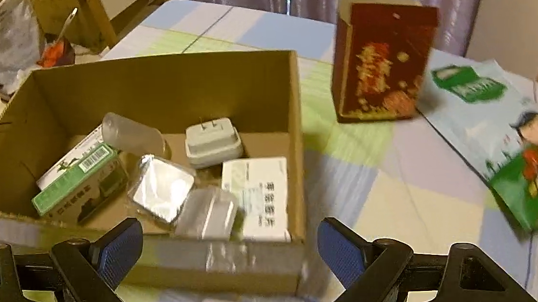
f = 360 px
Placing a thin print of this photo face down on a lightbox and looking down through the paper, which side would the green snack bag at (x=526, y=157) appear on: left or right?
Left
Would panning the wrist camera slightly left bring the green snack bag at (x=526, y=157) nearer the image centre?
No
